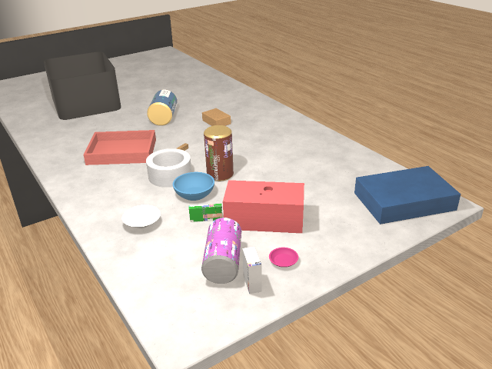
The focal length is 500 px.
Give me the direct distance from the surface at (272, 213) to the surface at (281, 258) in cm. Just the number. 10.0
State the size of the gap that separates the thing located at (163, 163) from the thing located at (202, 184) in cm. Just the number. 0.8
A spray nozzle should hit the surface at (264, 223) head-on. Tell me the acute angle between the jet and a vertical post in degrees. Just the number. 90
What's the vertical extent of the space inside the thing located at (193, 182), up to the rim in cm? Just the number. 2.9
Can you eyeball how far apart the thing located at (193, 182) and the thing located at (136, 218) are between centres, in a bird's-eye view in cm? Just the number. 15.2
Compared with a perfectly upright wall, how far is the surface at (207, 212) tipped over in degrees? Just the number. 0
